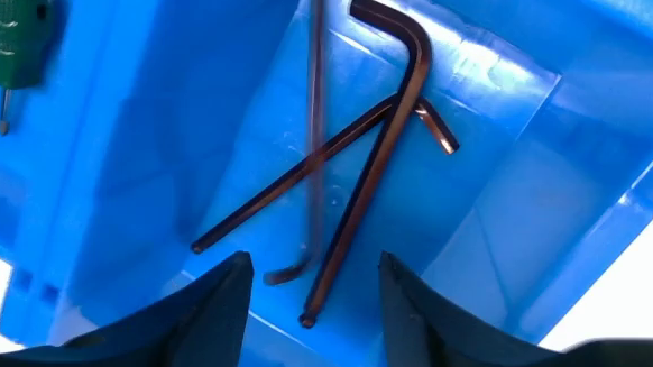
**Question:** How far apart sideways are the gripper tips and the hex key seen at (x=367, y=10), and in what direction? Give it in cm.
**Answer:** 2.1cm to the right.

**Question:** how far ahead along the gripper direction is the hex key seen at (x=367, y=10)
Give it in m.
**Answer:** Roughly 0.119m.

